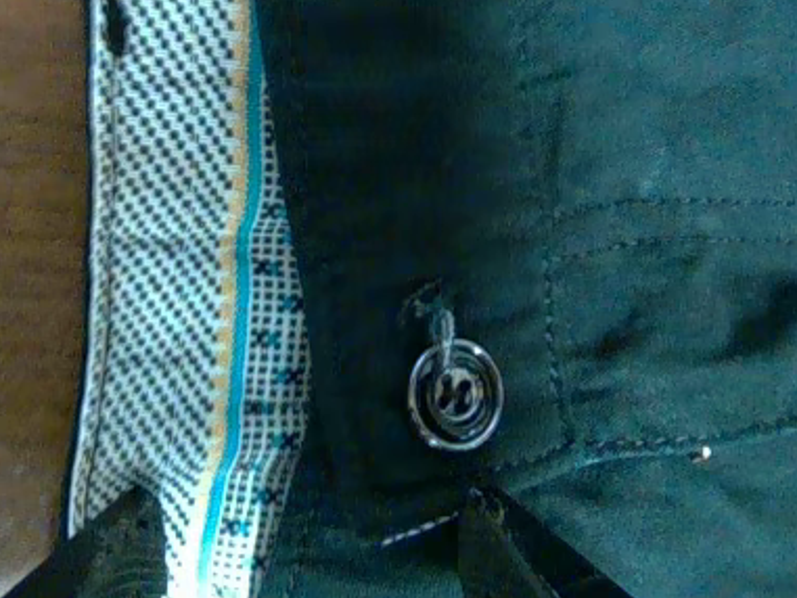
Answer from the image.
How much do the fingers need to go left or right to get in line with the metal button?
[A] left by 2.3 cm
[B] right by 2.3 cm
Answer:
B
How much do the fingers need to go left or right to get in line with the dark cloth at 626,105?
[A] left by 5.4 cm
[B] right by 5.4 cm
Answer:
B
Please report the up or down distance, in the wrist camera image, between the gripper's pointing line and the metal button.
Answer:
up by 1.3 cm
